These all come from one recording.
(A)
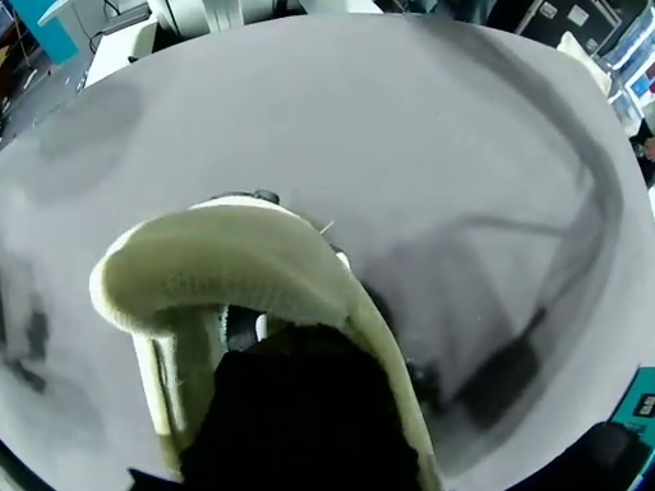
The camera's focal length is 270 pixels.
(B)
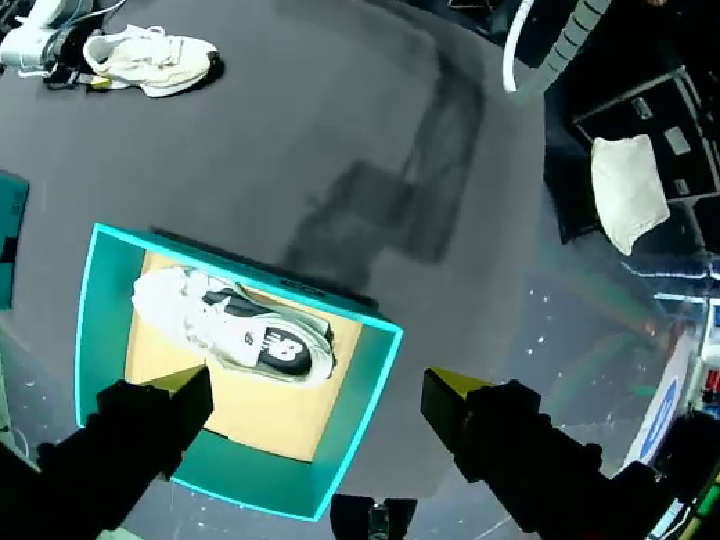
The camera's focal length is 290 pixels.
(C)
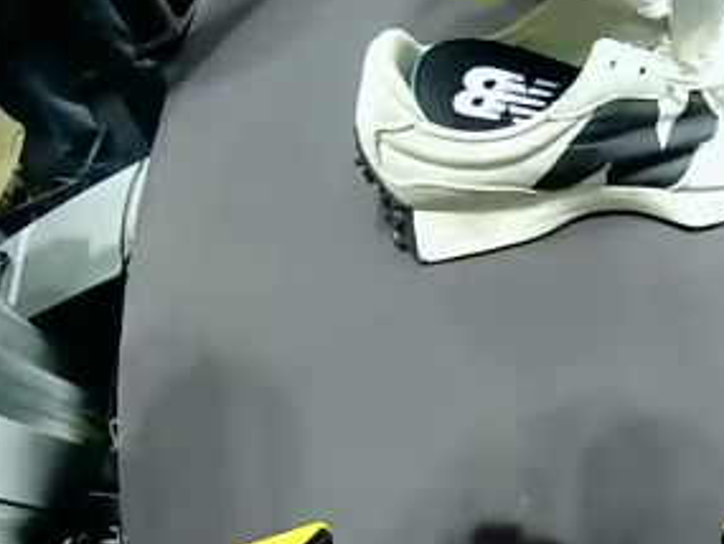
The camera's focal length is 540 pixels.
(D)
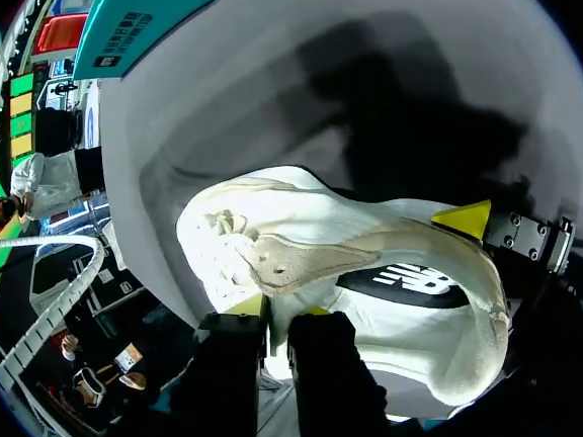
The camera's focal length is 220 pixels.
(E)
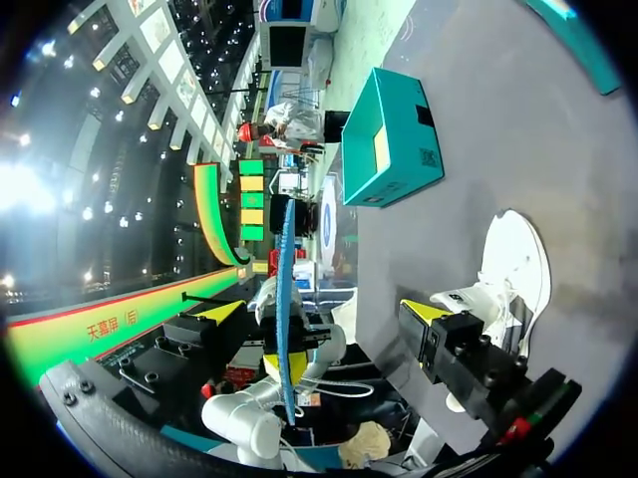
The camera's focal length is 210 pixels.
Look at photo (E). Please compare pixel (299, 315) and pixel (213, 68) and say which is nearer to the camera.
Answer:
pixel (299, 315)
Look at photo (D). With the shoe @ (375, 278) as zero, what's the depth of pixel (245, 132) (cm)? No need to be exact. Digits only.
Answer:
6
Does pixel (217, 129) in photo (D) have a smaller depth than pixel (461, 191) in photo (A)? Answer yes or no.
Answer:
No.
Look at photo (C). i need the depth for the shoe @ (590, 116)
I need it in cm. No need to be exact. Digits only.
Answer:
22
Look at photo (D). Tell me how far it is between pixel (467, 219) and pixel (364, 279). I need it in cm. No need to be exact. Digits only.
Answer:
8
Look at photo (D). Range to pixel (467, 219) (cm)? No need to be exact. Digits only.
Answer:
9
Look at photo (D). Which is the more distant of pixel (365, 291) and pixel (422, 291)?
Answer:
pixel (365, 291)
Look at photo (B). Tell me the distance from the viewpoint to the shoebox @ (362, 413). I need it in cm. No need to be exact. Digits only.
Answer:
31
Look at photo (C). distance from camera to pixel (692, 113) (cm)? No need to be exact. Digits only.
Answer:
22
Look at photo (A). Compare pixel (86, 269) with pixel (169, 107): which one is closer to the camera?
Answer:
pixel (86, 269)
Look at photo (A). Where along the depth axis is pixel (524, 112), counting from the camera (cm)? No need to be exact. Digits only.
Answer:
20
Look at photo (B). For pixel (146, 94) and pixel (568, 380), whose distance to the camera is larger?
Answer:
pixel (568, 380)
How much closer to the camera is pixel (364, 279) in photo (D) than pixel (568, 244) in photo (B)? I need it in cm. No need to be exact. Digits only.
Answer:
123
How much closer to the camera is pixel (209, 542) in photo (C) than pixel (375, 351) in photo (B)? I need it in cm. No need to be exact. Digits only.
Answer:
6
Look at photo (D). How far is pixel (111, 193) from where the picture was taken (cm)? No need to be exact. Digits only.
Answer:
50
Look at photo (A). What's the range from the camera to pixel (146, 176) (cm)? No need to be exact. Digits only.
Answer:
15
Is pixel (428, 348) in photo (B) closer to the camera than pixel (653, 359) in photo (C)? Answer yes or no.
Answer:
No.
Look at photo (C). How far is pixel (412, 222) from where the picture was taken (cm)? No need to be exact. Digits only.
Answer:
29
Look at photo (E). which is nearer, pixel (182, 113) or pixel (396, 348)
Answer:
pixel (396, 348)
